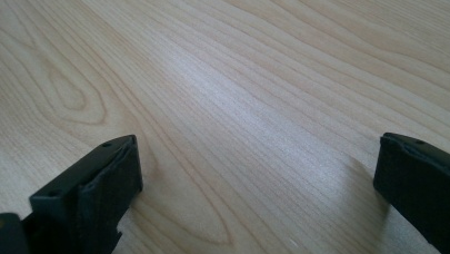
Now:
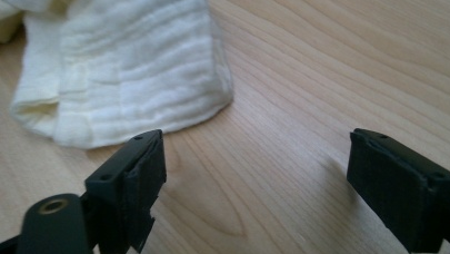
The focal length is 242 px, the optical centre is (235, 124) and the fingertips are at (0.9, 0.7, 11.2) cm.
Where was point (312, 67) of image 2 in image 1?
[298, 60]
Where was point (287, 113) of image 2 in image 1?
[273, 108]
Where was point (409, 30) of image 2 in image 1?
[394, 21]
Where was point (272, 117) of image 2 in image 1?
[257, 113]
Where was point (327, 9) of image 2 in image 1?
[310, 0]
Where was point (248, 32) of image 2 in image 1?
[228, 25]
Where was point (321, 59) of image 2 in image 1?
[306, 51]
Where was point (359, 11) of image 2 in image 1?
[343, 2]
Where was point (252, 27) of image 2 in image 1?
[233, 19]
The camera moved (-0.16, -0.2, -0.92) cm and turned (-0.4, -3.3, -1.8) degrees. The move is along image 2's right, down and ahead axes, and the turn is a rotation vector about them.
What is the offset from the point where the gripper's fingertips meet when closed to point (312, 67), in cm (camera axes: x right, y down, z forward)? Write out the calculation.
Same point in image 1: (298, 60)
Lens distortion: small
Corrected for the turn = (298, 60) rotated by (0.4, 3.3, 1.8) degrees = (315, 59)
Parallax in y = 59 - 67 = -8 px, too small to triangulate
Depth by eye ≈ 13.2 cm
Right of the camera = (x - centre x) × depth / focal length = (312 - 235) × 13.2 / 242 = 4.2 cm
Down from the camera = (y - centre y) × depth / focal length = (67 - 124) × 13.2 / 242 = -3.1 cm
From the fingertips = (right, down, depth) - fingertips = (4.2, -3.1, 13.2) - (0.9, 0.7, 11.2) = (3.3, -3.8, 2.0) cm
Between the fingers? no
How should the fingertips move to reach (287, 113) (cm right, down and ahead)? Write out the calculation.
Same point in image 1: (273, 108)
Lens distortion: small
Corrected for the turn = (273, 108) rotated by (0.4, 3.3, 1.8) degrees = (288, 108)
Parallax in y = 108 - 113 = -5 px, too small to triangulate
Depth by eye ≈ 11.9 cm
Right of the camera = (x - centre x) × depth / focal length = (287 - 235) × 11.9 / 242 = 2.6 cm
Down from the camera = (y - centre y) × depth / focal length = (113 - 124) × 11.9 / 242 = -0.5 cm
From the fingertips = (right, down, depth) - fingertips = (2.6, -0.5, 11.9) - (0.9, 0.7, 11.2) = (1.7, -1.2, 0.7) cm
Between the fingers? maybe
